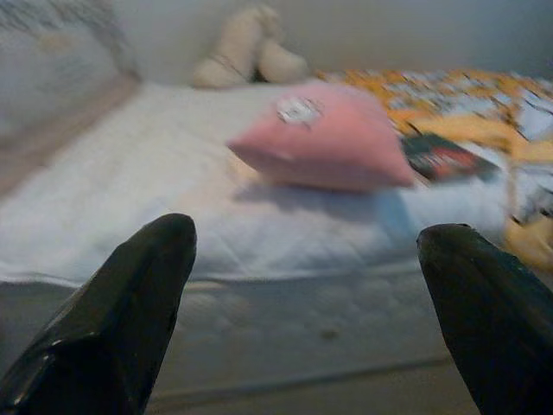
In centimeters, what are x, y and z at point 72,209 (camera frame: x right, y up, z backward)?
(-32.5, -0.2, -55.6)

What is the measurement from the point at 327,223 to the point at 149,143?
0.508m

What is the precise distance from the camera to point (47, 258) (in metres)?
0.481

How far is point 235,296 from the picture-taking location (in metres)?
0.527

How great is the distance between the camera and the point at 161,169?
2.245 feet

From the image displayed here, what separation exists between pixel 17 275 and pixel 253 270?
12.16 inches

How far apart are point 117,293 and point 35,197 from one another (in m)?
0.653

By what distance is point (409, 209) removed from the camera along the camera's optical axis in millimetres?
573

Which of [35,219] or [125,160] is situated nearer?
[35,219]

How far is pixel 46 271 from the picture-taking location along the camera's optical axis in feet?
1.541

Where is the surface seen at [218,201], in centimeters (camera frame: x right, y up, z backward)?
(-9.8, 1.2, -57.6)

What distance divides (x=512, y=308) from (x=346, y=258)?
48.0 centimetres

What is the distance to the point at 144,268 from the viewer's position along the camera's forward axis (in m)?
0.070

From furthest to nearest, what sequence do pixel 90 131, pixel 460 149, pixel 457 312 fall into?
pixel 90 131, pixel 460 149, pixel 457 312

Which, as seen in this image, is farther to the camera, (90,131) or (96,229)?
(90,131)

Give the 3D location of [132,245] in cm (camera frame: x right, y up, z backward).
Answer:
(-3.2, -0.8, -7.9)

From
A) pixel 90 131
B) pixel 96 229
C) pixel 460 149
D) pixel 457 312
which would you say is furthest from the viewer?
pixel 90 131

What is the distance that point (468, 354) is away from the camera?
77 millimetres

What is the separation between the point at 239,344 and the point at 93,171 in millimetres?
433

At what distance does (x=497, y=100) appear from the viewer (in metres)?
1.072

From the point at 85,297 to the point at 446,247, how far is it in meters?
0.078

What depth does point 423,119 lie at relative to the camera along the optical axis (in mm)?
900

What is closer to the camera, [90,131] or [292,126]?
[292,126]
